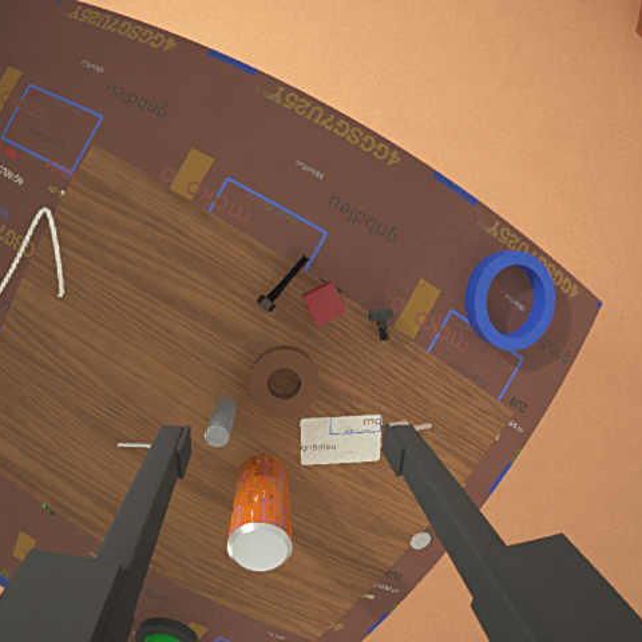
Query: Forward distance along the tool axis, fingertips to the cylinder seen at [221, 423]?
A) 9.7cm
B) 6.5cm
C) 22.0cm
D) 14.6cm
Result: C
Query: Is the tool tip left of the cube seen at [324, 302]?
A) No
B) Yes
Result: B
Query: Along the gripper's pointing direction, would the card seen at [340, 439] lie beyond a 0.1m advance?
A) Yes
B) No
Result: A
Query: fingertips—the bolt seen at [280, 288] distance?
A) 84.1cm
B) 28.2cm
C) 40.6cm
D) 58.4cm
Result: B
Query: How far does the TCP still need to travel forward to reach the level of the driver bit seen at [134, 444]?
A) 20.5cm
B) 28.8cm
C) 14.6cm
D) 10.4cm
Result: B
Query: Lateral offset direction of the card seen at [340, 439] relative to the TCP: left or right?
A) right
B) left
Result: A
